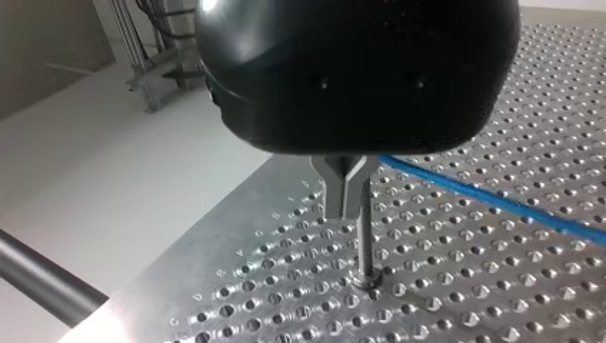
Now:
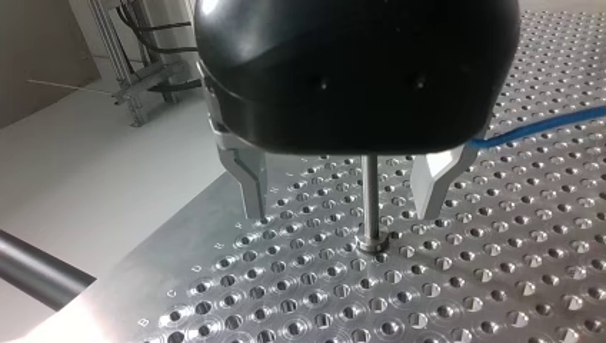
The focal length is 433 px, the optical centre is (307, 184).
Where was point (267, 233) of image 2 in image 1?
[267, 262]
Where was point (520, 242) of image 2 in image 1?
[509, 285]
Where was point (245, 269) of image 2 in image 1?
[243, 299]
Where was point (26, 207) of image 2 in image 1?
[41, 191]
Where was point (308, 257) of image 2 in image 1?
[303, 290]
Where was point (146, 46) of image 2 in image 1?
[160, 32]
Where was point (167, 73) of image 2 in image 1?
[181, 59]
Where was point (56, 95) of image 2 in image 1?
[71, 78]
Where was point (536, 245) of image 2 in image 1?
[524, 289]
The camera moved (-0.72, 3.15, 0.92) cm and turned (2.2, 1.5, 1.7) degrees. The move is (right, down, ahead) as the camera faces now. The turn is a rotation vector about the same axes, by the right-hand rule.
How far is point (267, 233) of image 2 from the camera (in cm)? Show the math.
Same point in image 1: (267, 262)
Lens distortion: small
Corrected for the turn = (267, 262) rotated by (-2.2, -1.5, -1.7) degrees = (258, 281)
Shift in y = 281 − 233 = 48 px
Pixels from centre = 281 − 184 = 97 px
Depth = (focal length × move down − pixels from centre × move ahead) ÷ shift = (433 × 3.15 − 97 × 0.92) ÷ 48 = (1363.95 − 89.24) ÷ 48 = 1274.71 ÷ 48 = 26.6 cm
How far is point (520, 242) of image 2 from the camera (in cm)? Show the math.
Same point in image 1: (509, 285)
Lens distortion: small
Corrected for the turn = (509, 285) rotated by (-2.2, -1.5, -1.7) degrees = (500, 295)
Shift in y = 295 − 242 = 53 px
Pixels from centre = 295 − 184 = 111 px
Depth = (focal length × move down − pixels from centre × move ahead) ÷ shift = (433 × 3.15 − 111 × 0.92) ÷ 53 = (1363.95 − 102.12) ÷ 53 = 1261.83 ÷ 53 = 23.8 cm
